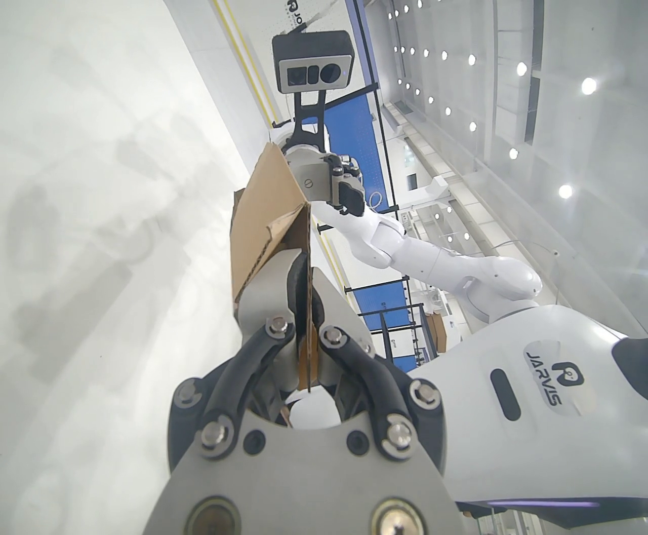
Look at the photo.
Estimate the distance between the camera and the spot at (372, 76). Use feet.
7.5 feet
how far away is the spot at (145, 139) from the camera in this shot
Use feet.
1.0 feet
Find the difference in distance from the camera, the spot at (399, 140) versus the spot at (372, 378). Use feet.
19.1 feet
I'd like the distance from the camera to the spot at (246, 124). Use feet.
6.9 feet
